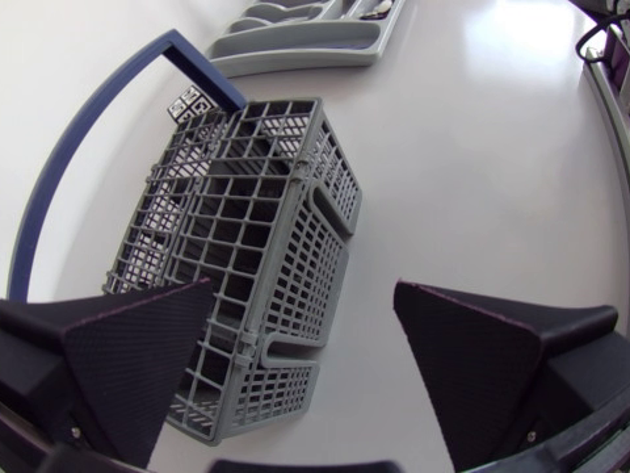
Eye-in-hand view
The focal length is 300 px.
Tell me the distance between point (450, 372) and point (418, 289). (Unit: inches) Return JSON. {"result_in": 1.2}
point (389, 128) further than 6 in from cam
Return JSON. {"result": true}
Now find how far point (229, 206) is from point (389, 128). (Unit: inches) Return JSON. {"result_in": 8.1}
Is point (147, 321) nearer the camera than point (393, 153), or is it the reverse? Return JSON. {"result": "point (147, 321)"}
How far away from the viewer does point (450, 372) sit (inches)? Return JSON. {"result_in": 2.7}
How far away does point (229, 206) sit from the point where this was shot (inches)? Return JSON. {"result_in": 6.8}
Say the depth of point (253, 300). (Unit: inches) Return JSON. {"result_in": 5.6}
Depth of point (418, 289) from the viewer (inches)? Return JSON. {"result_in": 3.6}
